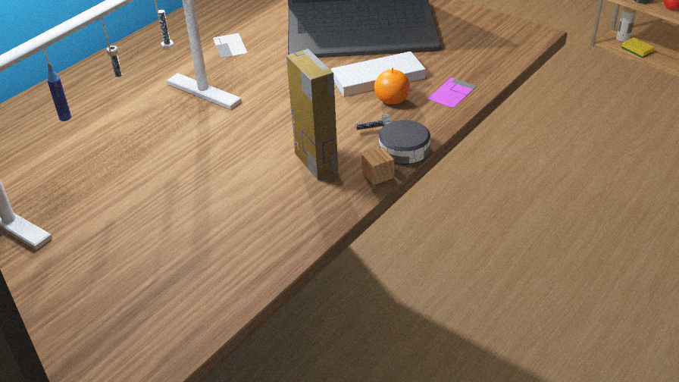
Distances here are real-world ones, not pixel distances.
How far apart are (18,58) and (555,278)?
1.591 meters

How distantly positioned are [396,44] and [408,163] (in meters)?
0.373

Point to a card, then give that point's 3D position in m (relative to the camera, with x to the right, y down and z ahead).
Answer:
(452, 92), at (0.206, -0.179, 1.464)

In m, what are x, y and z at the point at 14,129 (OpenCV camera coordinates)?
(-0.579, -0.110, 1.426)

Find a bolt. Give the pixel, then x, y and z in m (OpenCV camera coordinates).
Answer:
(164, 32), at (-0.293, -0.266, 1.341)

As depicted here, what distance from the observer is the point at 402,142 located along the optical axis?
1296 mm

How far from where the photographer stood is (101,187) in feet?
4.236

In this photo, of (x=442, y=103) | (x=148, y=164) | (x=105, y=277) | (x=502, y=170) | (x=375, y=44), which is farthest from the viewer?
(x=502, y=170)

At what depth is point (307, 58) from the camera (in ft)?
3.970

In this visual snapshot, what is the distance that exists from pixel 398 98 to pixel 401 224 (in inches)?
41.34

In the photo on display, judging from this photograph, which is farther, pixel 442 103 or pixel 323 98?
pixel 442 103

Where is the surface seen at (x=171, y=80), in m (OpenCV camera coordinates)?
(-0.317, -0.208, 1.510)

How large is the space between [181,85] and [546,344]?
3.819 feet

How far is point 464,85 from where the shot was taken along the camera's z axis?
1.482m

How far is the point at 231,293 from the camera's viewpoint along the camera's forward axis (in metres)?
1.103

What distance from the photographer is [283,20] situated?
1.700 meters

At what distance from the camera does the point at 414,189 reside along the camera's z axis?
2.554 meters

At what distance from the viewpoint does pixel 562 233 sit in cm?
237.5

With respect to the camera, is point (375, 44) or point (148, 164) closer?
point (148, 164)

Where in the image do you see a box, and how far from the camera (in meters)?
(313, 113), 1.202 meters
